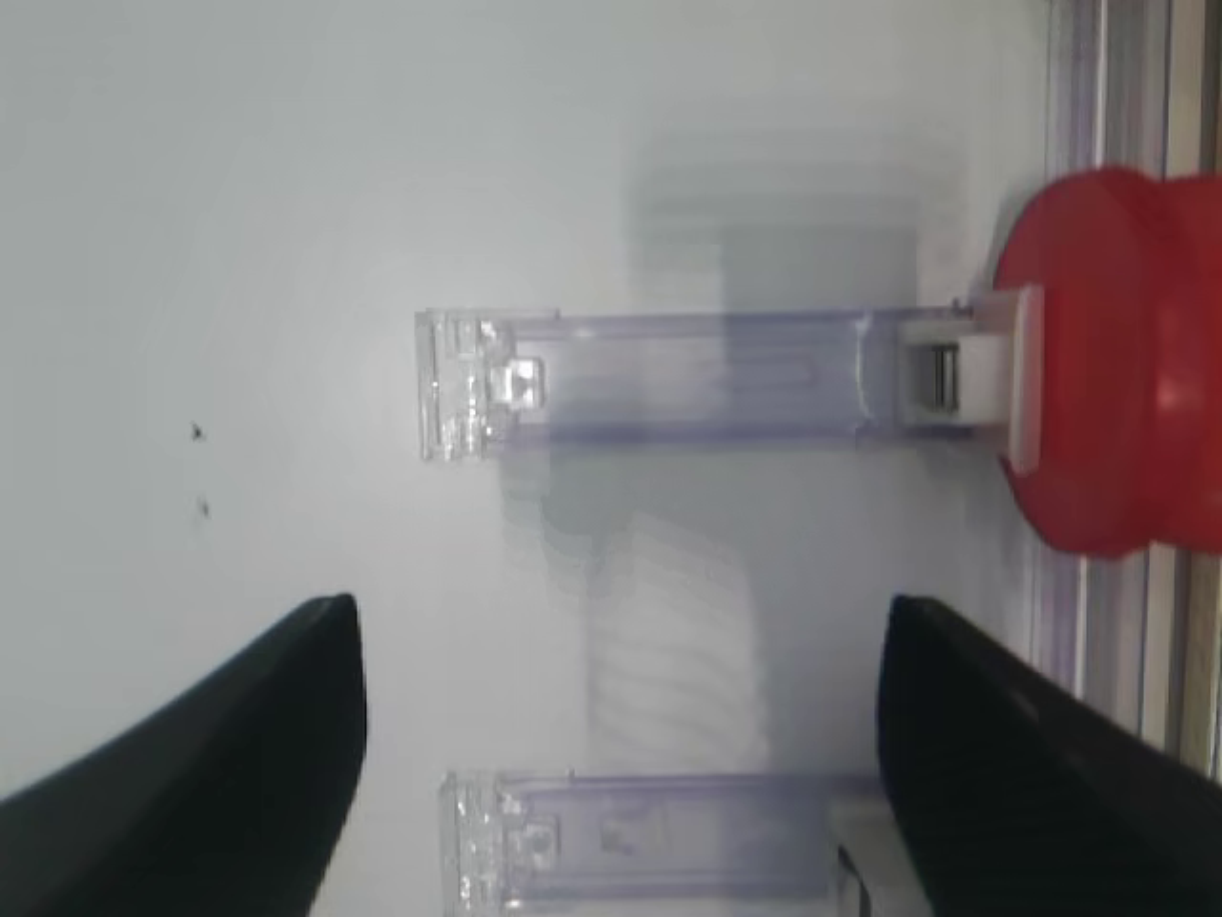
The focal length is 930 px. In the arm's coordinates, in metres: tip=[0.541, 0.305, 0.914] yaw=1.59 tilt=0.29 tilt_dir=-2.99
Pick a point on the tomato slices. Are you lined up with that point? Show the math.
Tomato slices: pixel (1117, 363)
Spot straight below the gripper: (632, 473)
Error right in the picture ≈ 0.094 m
Error up in the picture ≈ 0.032 m
Picture right, in the arm's axes = (cos(yaw), sin(yaw)) = (cos(1.59), sin(1.59)) = (-0.019, 1.000)
Picture up, in the arm's axes = (-sin(yaw), cos(yaw)) = (-1.000, -0.019)
Move = error right × picture right + error up × picture up = 0.094 × (-0.019, 1.000) + 0.032 × (-1.000, -0.019) = (-0.034, 0.093) m
New position = tip + move = (0.541, 0.305) + (-0.034, 0.093) = (0.507, 0.398) m
Length of the move = √((-0.034)² + 0.093²) = 0.099 m
Lined up (within 0.02 m)? 0.099 ≥ 0.02, so no
